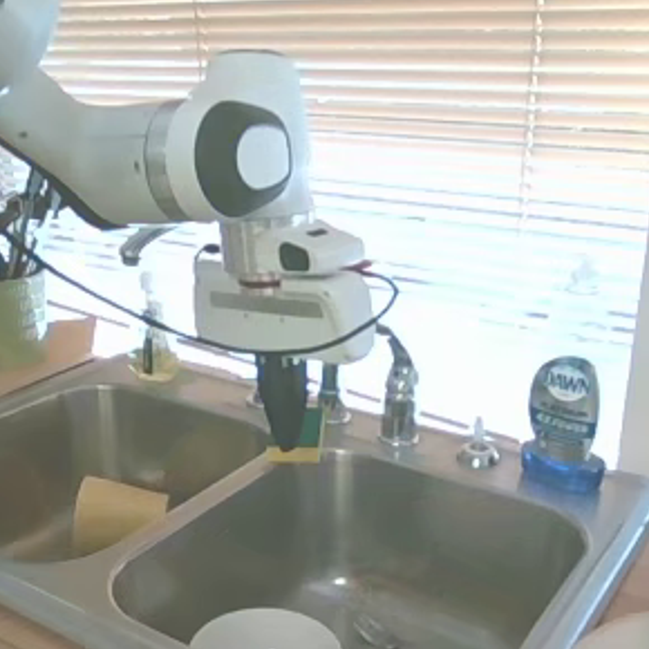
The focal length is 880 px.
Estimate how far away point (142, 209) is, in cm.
68.6
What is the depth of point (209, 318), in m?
0.850
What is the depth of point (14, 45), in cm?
47.7
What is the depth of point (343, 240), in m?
0.745
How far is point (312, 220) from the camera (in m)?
0.760
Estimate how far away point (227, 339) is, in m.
0.841
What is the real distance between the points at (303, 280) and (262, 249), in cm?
4.4
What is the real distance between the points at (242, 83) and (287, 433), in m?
0.312
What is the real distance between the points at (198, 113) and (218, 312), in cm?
22.9
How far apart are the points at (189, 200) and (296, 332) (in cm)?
16.5
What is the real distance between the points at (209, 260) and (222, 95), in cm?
20.4
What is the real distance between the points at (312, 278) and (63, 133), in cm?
22.2
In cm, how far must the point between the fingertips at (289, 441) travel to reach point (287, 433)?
2.0
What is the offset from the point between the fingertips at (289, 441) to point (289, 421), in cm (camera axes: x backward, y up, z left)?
2.5, 1.9, 0.0
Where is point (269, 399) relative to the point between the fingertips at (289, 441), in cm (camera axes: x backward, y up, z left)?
1.5, 4.1, 1.9
